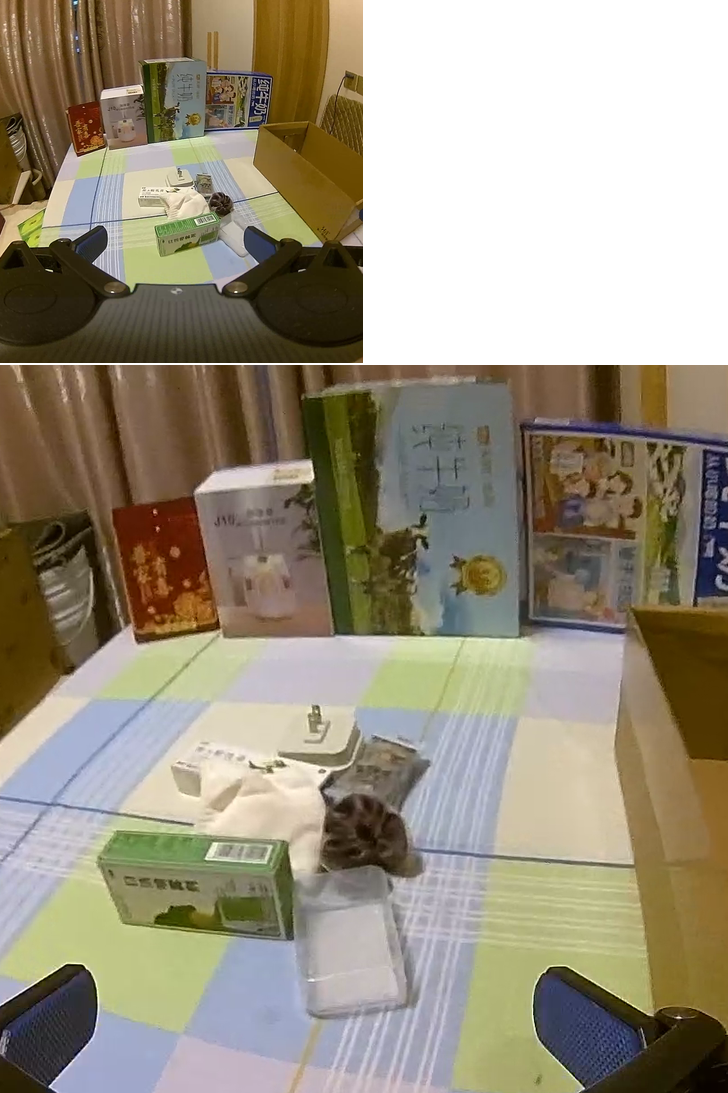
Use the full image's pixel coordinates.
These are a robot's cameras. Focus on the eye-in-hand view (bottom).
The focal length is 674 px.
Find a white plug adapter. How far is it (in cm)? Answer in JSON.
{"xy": [320, 739], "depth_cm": 51.0}
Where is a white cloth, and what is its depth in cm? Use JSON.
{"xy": [268, 810], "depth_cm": 43.0}
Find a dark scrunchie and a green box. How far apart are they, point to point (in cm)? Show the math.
Dark scrunchie: at (364, 834), depth ≈ 41.9 cm
Green box: at (199, 885), depth ≈ 38.5 cm
Offset across the image ≈ 10.2 cm
Depth offset = 41.9 - 38.5 = 3.4 cm
Distance = √(offset across the image² + depth offset²) = √(10.2² + 3.4²) = 10.8 cm
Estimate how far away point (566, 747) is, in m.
0.510
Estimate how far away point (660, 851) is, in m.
0.321
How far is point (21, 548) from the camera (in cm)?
135.4
